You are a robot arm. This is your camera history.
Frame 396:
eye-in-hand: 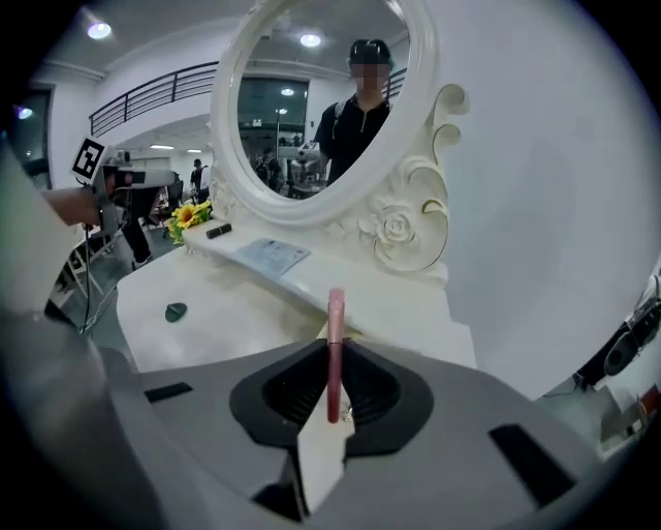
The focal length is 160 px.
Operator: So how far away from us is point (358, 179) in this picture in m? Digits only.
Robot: 0.229
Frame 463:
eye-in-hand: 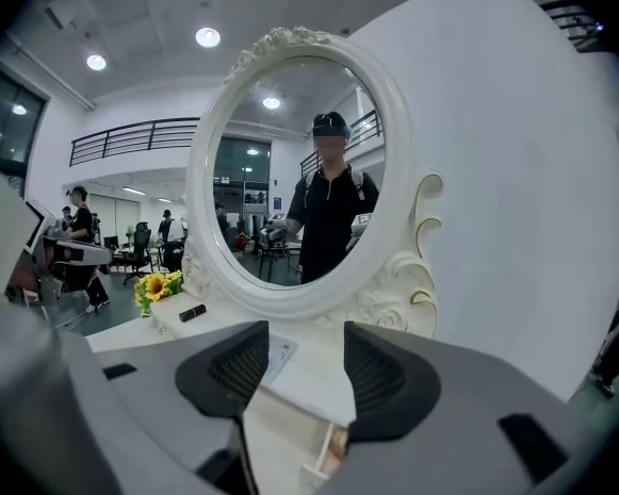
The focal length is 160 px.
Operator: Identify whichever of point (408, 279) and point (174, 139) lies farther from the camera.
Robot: point (174, 139)
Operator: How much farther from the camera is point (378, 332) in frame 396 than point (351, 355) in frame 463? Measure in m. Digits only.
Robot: 0.091
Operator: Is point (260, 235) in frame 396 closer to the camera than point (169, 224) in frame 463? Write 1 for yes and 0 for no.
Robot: 1
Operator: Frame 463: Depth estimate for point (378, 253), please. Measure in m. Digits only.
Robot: 0.230
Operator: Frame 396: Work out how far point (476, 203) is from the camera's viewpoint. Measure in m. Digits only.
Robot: 0.172
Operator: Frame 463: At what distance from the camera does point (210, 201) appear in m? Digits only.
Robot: 0.407
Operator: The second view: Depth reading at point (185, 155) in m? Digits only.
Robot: 2.735
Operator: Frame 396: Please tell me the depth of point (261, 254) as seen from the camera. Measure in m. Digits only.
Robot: 0.305
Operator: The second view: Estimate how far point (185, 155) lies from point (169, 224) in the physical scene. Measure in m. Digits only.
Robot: 1.609
